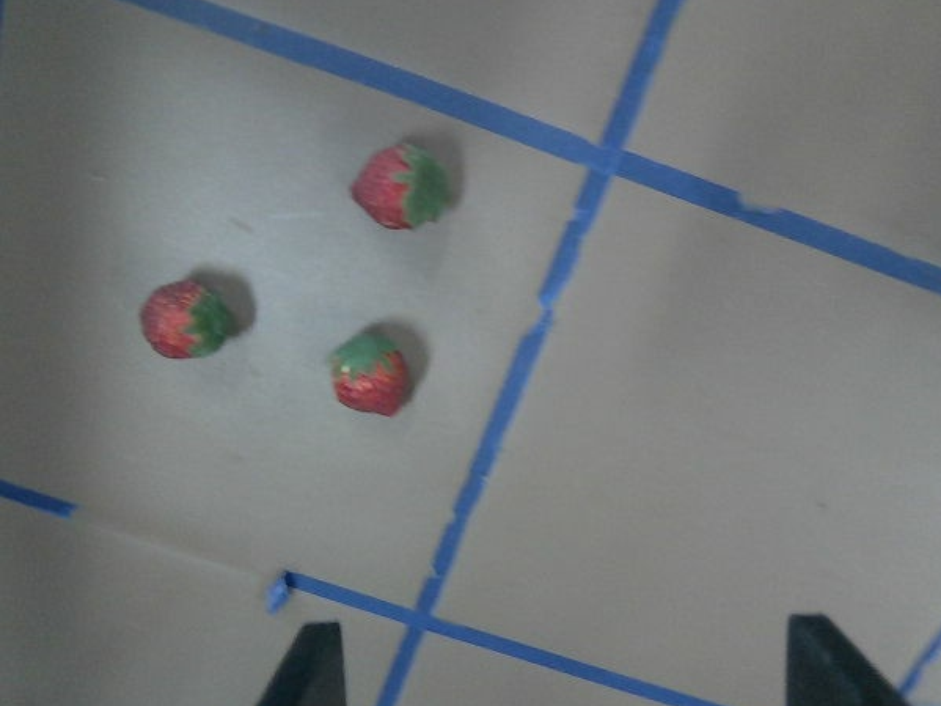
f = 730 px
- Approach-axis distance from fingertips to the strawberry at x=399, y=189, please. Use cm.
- It's 10.8 centimetres.
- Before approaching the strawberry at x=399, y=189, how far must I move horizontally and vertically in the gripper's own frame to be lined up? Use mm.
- It's 50 millimetres left and 112 millimetres up.
